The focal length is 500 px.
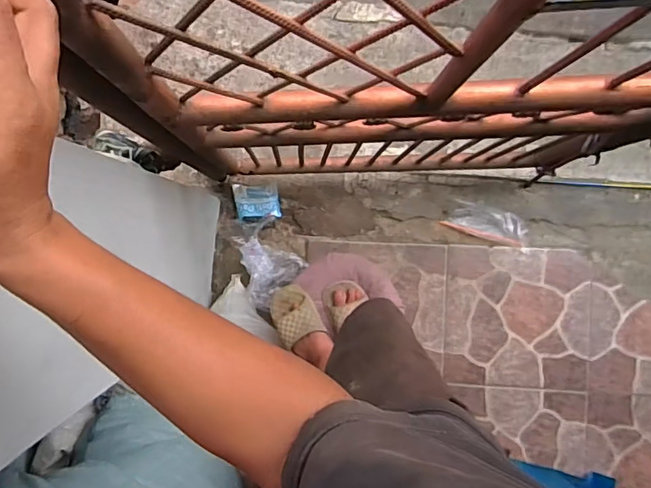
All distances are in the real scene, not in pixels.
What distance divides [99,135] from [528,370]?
51.60 inches

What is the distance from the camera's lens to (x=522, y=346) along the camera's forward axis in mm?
1512

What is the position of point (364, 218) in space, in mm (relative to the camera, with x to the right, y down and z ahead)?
(111, -75, 1539)

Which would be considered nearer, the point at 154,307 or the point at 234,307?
the point at 154,307

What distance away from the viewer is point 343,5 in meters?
1.683

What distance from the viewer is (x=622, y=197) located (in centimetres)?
162.1

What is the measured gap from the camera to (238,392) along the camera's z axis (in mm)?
281

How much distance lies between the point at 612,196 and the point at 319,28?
104.2 centimetres

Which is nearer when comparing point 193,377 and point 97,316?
point 97,316

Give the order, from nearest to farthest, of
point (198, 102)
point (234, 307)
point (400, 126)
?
point (198, 102) → point (400, 126) → point (234, 307)

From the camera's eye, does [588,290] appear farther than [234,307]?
Yes

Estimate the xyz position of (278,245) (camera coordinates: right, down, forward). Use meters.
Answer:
(-0.144, 0.005, 1.483)

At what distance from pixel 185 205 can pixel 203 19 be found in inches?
35.15

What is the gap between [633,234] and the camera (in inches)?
62.46

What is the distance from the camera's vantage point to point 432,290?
4.909 ft

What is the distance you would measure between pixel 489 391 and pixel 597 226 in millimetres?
578

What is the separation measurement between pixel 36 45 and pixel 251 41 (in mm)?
1594

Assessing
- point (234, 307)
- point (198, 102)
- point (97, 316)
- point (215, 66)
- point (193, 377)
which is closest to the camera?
point (97, 316)

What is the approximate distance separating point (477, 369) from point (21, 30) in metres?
1.473

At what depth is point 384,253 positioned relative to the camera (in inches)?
58.48

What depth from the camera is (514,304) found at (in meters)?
1.515

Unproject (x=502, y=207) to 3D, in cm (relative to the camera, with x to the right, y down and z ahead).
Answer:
(51.0, -10.6, 155.5)

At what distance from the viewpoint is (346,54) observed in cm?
57.1
